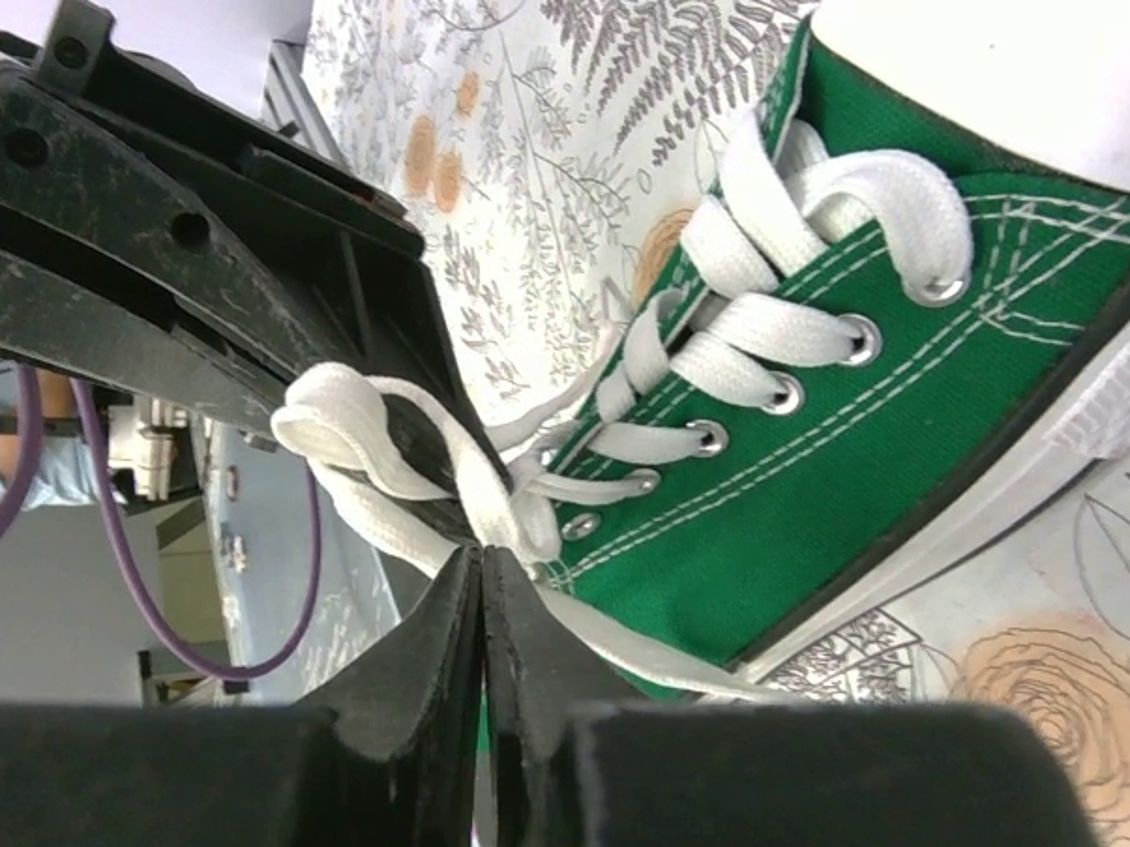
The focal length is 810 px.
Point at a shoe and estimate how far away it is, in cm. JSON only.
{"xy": [962, 282], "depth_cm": 12.6}
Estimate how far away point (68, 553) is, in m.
2.390
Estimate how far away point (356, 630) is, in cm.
49.7
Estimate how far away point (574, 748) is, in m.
0.034
